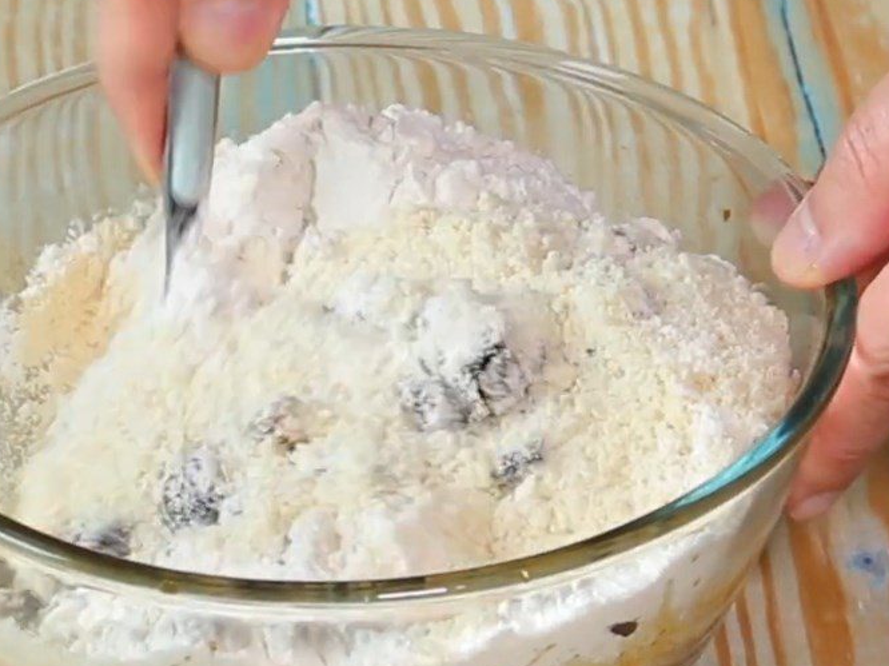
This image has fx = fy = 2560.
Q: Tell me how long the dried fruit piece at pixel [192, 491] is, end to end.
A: ~1.9 cm.
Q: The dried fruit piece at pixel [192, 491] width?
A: ~1.3 cm.
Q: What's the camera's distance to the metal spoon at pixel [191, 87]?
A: ~53.4 cm.
